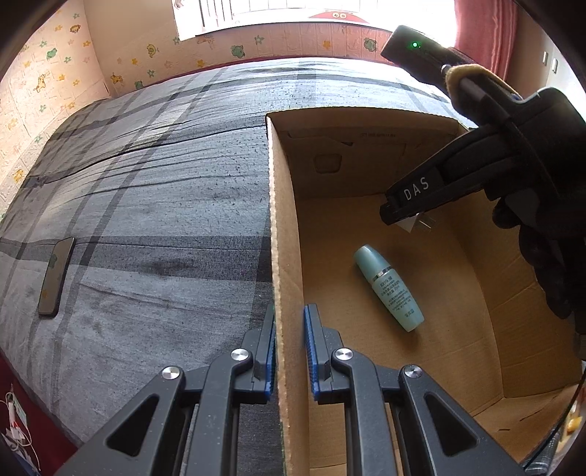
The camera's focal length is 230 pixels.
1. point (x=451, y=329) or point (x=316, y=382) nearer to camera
point (x=316, y=382)
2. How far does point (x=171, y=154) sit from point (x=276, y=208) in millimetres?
360
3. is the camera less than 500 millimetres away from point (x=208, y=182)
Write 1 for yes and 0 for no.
1
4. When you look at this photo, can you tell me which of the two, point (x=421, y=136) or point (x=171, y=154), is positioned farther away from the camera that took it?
point (x=171, y=154)
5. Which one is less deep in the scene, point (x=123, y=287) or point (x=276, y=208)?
point (x=276, y=208)
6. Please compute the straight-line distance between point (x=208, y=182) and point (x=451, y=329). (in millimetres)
346
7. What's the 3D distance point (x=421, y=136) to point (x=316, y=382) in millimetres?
250
